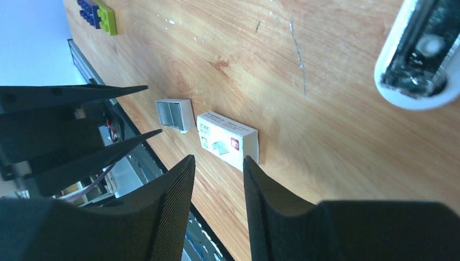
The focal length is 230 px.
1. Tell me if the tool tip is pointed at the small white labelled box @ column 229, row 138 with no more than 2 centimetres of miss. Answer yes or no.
yes
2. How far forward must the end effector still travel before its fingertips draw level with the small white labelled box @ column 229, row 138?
22 millimetres
